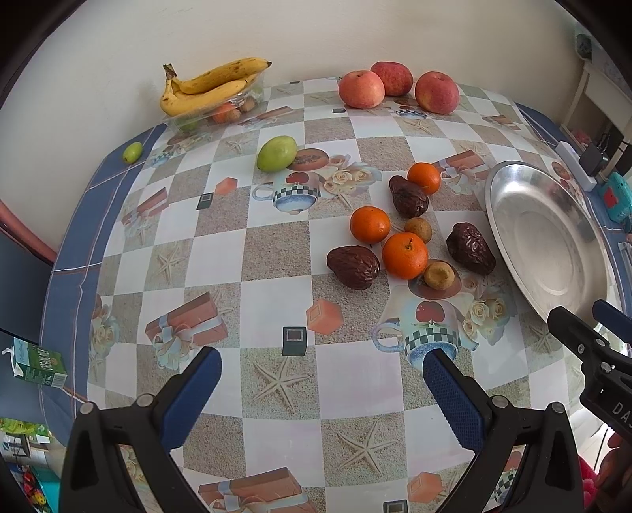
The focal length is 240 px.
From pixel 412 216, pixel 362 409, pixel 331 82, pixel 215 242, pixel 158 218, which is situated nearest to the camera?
pixel 362 409

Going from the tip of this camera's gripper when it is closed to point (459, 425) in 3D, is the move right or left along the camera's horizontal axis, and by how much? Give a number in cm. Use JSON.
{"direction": "right", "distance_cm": 5.2}

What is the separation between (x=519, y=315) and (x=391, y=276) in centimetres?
14.5

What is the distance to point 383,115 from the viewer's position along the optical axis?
30.6 cm

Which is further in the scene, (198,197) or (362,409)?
(198,197)

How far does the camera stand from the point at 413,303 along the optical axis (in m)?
0.20

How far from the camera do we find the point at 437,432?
0.15 metres

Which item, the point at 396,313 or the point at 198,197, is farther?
the point at 198,197

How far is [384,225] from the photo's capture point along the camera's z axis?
8.04 inches

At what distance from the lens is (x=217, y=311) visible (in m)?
0.22

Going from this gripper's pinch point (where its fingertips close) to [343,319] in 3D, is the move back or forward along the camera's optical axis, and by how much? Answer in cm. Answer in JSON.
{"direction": "forward", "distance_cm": 7.0}

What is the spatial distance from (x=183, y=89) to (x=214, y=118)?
102mm

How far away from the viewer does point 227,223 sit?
25.5 centimetres

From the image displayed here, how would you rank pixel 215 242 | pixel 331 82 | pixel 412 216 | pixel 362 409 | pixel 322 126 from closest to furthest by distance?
1. pixel 362 409
2. pixel 412 216
3. pixel 215 242
4. pixel 322 126
5. pixel 331 82

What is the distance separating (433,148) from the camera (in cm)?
26.4

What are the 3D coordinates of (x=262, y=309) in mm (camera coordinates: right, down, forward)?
(-52, 29, 211)

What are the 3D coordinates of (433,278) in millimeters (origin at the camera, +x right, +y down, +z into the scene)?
(96, 1, 191)

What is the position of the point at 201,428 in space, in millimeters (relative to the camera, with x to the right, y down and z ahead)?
(-110, 140, 173)

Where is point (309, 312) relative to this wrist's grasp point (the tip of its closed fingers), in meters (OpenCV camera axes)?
(-0.009, -0.005, 0.075)

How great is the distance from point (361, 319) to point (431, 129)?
29.5cm

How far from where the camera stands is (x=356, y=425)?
0.547 feet

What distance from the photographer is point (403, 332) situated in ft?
0.62

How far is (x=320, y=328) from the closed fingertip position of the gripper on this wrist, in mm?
69

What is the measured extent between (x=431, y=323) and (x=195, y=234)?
0.868ft

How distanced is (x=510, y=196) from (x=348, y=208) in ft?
0.72

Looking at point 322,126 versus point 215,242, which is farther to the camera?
point 322,126

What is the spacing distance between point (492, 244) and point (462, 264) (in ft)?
0.20
